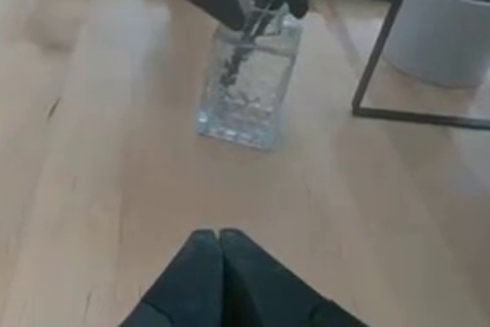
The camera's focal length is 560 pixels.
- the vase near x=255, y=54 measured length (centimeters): 9
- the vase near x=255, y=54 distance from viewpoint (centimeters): 35
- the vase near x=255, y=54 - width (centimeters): 5
